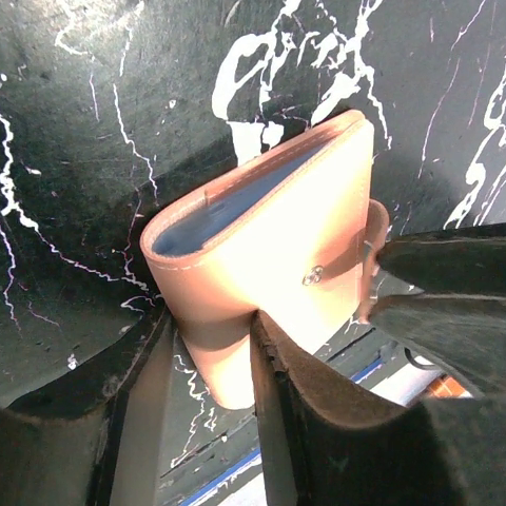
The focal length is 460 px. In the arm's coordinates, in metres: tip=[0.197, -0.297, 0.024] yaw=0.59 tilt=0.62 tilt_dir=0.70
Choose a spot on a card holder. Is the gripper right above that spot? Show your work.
Card holder: at (273, 253)
Spot straight below the gripper: (209, 311)
Offset right in the image: about 0.014 m
Offset up in the image: about 0.029 m
Image right, in the arm's axes = (cos(yaw), sin(yaw)) = (cos(0.59), sin(0.59)) = (0.831, 0.556)
Image up, in the arm's axes = (-sin(yaw), cos(yaw)) = (-0.556, 0.831)
Move = offset right * image right + offset up * image up = 0.014 * (0.831, 0.556) + 0.029 * (-0.556, 0.831) = (-0.004, 0.032) m
Goal = tip + move = (0.197, -0.297) + (-0.004, 0.032) = (0.193, -0.265) m
Distance to move = sqrt((-0.004)^2 + 0.032^2) = 0.032 m
Lined up (within 0.02 m)? 0.032 >= 0.02, so no
